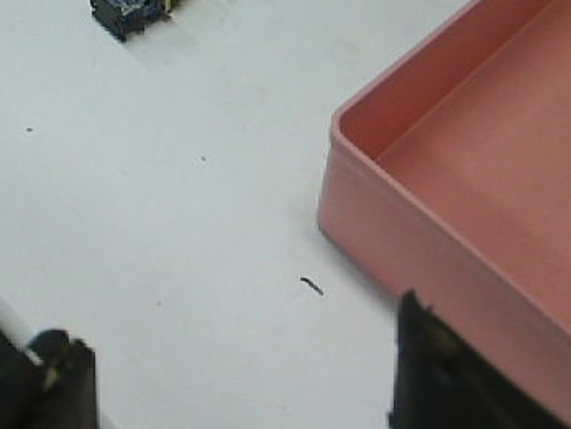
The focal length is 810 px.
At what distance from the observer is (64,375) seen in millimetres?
98

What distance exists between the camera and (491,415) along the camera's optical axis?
8.7cm

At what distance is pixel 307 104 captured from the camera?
0.520m

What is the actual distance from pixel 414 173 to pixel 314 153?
0.062 meters

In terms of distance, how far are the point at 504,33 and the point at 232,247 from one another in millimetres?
234

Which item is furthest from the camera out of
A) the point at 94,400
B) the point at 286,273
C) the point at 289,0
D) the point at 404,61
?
the point at 289,0

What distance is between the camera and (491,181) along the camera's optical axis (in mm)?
506

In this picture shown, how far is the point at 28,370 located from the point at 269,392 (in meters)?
0.343

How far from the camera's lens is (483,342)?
421 millimetres

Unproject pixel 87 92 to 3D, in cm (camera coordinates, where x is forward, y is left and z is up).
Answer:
(49.6, 12.4, 7.6)

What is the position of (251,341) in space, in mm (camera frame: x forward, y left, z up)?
(441, 18, -68)

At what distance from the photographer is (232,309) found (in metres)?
0.447

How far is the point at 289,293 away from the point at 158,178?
10.4 centimetres

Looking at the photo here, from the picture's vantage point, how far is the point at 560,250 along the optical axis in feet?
1.614

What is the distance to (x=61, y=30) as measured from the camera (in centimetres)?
51.5

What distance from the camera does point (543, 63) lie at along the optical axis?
0.558 metres

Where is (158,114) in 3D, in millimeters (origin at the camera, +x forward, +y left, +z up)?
(498, 80, 63)

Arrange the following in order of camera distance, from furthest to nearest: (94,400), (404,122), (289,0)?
(289,0), (404,122), (94,400)

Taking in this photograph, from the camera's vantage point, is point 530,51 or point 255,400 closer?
point 255,400

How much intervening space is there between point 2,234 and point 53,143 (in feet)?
0.213

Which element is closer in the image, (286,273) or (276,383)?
(276,383)

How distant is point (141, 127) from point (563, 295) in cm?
26.5

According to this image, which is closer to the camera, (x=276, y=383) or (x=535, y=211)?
(x=276, y=383)
